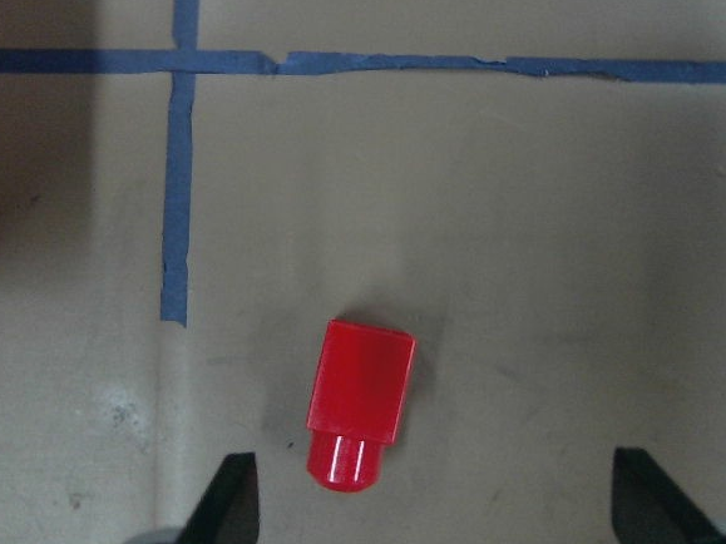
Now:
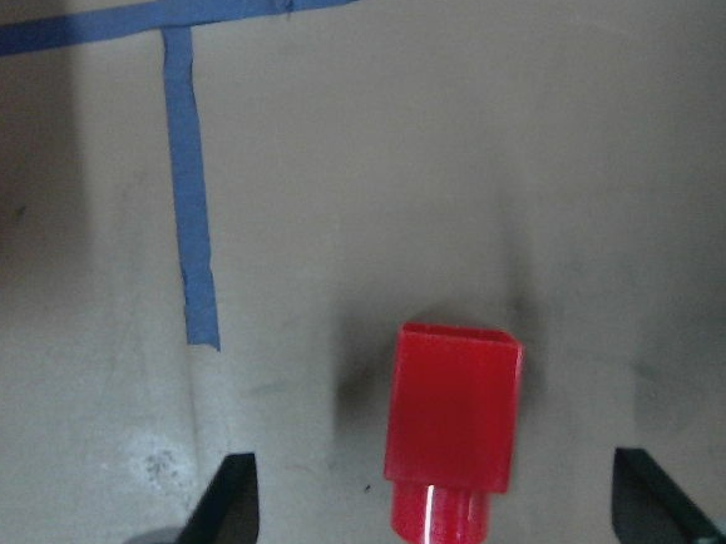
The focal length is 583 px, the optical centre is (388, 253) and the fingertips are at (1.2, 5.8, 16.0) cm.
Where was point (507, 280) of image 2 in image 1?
[414, 295]
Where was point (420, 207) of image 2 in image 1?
[356, 233]
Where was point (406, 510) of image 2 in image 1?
[319, 454]
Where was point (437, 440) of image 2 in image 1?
[348, 402]
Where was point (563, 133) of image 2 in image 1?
[467, 192]
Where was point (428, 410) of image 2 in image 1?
[343, 380]
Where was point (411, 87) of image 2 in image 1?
[360, 143]
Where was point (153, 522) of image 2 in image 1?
[113, 459]
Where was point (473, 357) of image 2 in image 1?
[380, 346]
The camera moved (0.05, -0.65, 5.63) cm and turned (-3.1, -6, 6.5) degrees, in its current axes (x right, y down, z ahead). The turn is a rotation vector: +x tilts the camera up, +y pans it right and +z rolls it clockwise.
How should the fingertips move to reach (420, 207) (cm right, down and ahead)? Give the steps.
In image 1: (356, 233)
Lens distortion: small
Without the rotation = (356, 233) rotated by (3.1, 6, -6.5) degrees = (413, 202)
Disparity in x = 413 − 420 = -7 px, too small to triangulate
Depth ≈ 17.8 cm
Right of the camera = (x − centre x) × depth / focal length = (420 − 388) × 17.8 / 583 = 1.0 cm
Down from the camera = (y − centre y) × depth / focal length = (207 − 253) × 17.8 / 583 = -1.4 cm
From the fingertips = (right, down, depth) − fingertips = (1.0, -1.4, 17.8) − (1.2, 5.8, 16.0) = (-0.2, -7.2, 1.8) cm
Would the fingertips close on that exact spot? no
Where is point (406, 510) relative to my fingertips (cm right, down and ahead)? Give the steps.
In image 1: (319, 454)
Lens distortion: small
Without the rotation = (319, 454) rotated by (3.1, 6, -6.5) degrees = (402, 421)
Disparity in y = 421 − 510 = -89 px
Pixels from centre = 421 − 253 = 168 px
Depth = (focal length × move down − pixels from centre × move ahead) / disparity = (583 × (-0.65) − 168 × 5.63) / (-89) = (-378.95 − 945.84) / (-89) = -1324.79 / (-89) = 14.9 cm
Right of the camera = (x − centre x) × depth / focal length = (406 − 388) × 14.9 / 583 = 0.5 cm
Down from the camera = (y − centre y) × depth / focal length = (510 − 253) × 14.9 / 583 = 6.6 cm
From the fingertips = (right, down, depth) − fingertips = (0.5, 6.6, 14.9) − (1.2, 5.8, 16.0) = (-0.7, 0.8, -1.1) cm
Would the fingertips close on that exact spot? yes
